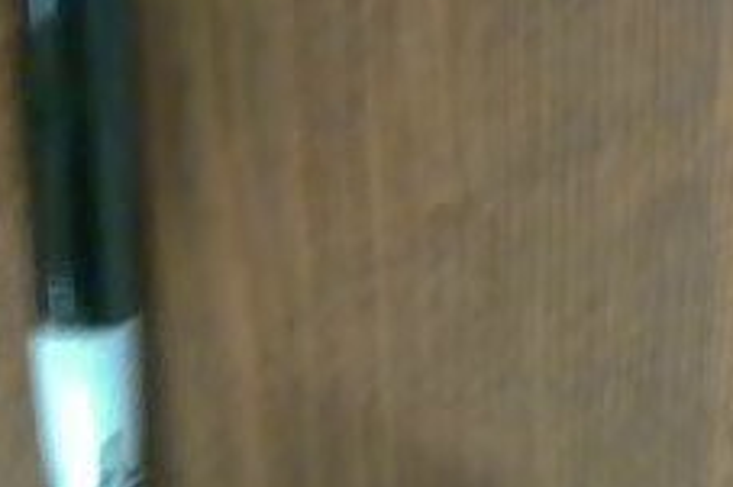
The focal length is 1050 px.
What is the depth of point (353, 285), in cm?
15.7
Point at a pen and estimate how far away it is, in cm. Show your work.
Position in the image: (75, 33)
Edge pixels: (30, 361), (140, 357)
Size in the image = √((140 - 30)² + (361 - 357)²) = 110 px
Physical size ≈ 1.4 cm
Depth = focal length · physical size / size in the image = 1050 · 1.4 / 110 = 13.4 cm
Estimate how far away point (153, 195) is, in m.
0.140
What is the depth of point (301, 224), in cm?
15.0
